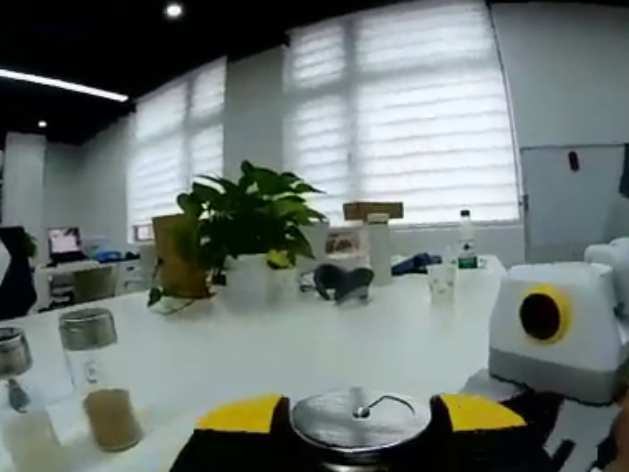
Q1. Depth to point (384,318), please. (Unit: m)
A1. 0.66

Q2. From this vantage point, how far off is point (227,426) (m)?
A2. 0.08

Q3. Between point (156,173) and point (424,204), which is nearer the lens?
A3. point (424,204)

